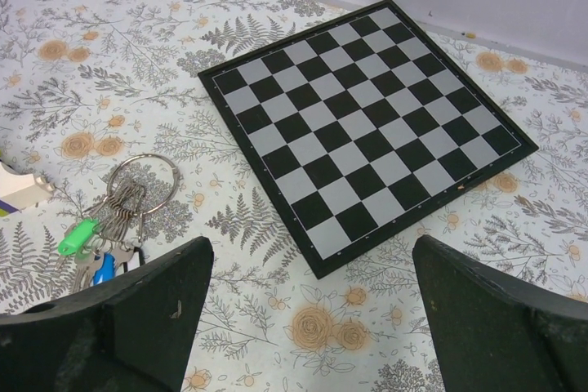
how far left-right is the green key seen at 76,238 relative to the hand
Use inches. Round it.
10 inches to the left
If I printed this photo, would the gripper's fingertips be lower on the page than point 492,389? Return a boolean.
false
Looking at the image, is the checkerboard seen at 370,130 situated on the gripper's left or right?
right
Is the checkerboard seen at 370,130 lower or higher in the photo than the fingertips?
higher
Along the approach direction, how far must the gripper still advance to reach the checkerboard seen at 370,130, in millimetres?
roughly 264 millimetres
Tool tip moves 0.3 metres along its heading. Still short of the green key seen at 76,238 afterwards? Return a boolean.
false
